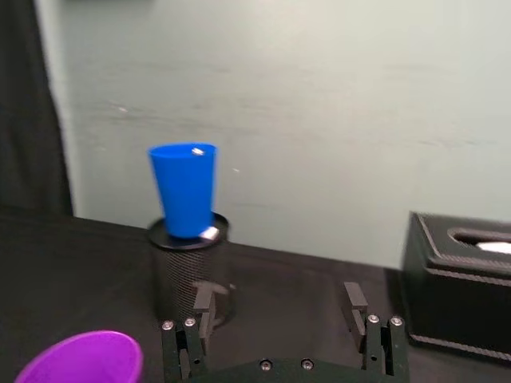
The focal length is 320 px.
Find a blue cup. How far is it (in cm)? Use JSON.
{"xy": [184, 167], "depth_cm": 26.8}
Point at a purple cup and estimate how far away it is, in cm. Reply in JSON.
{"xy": [97, 357], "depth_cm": 20.6}
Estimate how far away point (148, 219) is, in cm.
92.2
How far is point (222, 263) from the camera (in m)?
0.312
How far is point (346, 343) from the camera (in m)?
0.302
